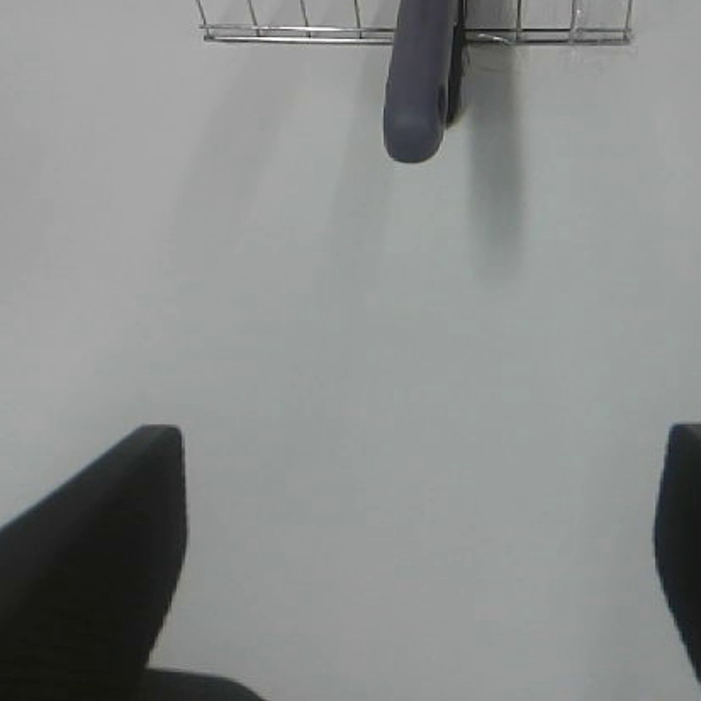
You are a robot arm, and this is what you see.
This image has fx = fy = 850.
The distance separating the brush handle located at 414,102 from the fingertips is 27.9 centimetres.
